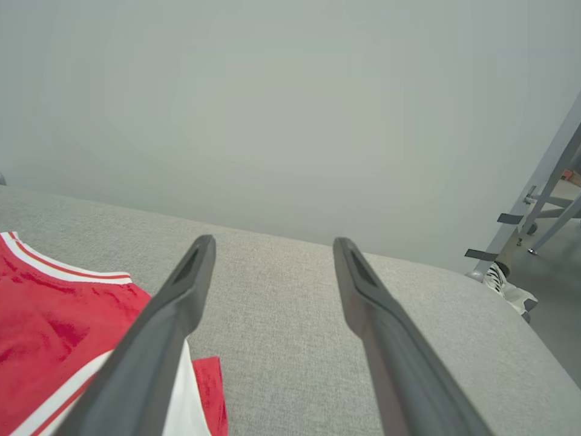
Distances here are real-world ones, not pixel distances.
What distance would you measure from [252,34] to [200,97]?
14.4cm

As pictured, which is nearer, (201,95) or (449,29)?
(449,29)

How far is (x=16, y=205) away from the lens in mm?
367

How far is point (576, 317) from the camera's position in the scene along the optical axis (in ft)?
3.710

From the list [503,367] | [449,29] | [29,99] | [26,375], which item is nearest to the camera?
[26,375]

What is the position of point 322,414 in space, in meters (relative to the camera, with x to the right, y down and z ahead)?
(0.023, 0.144, 0.219)

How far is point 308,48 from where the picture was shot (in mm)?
489

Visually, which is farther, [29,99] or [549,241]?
[549,241]

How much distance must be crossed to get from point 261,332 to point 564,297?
4.829 feet

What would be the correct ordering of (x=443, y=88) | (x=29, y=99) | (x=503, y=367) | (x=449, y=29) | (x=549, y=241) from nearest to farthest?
1. (x=503, y=367)
2. (x=449, y=29)
3. (x=443, y=88)
4. (x=29, y=99)
5. (x=549, y=241)

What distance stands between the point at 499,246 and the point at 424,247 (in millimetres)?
150

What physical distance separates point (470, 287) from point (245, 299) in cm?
32.6

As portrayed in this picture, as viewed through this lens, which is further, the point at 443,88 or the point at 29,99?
the point at 29,99

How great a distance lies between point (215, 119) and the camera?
562mm

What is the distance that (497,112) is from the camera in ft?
1.697

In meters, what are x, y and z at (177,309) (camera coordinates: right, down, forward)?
(-0.029, 0.024, 0.075)

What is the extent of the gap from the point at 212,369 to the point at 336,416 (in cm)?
9.8

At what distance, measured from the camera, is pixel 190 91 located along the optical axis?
1.771 ft

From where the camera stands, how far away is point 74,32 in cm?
50.1

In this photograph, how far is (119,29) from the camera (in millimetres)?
494

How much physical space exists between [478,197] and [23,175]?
102.9 cm

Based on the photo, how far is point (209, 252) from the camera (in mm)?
99

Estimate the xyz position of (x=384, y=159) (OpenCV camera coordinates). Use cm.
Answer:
(17.6, -11.0, 57.7)
